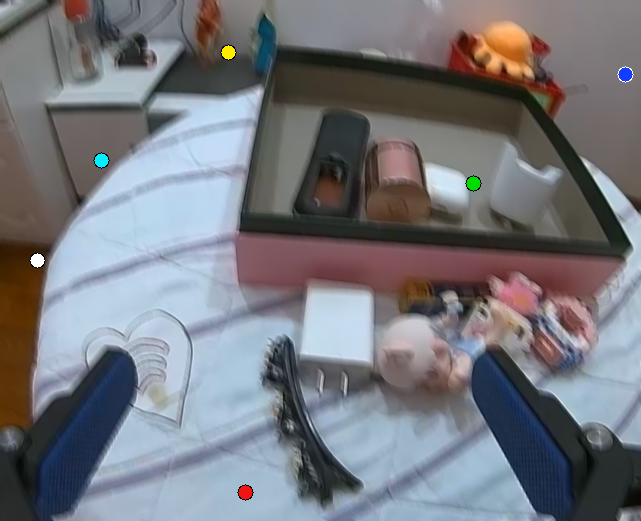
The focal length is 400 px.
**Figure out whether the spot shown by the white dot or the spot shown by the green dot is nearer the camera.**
I'd say the spot shown by the green dot.

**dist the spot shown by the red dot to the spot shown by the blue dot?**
Just about 66.9 inches.

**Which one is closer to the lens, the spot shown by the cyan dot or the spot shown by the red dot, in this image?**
The spot shown by the red dot is the nearer one.

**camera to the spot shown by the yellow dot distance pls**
The camera is 44.6 inches from the spot shown by the yellow dot.

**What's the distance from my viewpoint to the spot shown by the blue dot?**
Close to 42.6 inches.

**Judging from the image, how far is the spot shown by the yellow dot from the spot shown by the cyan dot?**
Somewhere around 20.4 inches.

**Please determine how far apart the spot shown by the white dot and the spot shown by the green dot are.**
Roughly 48.7 inches in a straight line.

